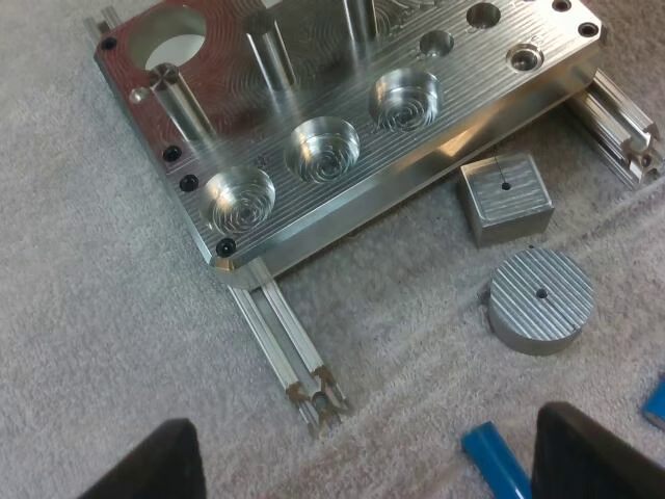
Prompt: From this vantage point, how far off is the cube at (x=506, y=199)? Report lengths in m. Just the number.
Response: 0.339

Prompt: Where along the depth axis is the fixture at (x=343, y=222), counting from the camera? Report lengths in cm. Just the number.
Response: 34.1

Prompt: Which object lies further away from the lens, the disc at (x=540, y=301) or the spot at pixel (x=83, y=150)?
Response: spot at pixel (x=83, y=150)

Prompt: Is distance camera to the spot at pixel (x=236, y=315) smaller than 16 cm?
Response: No.

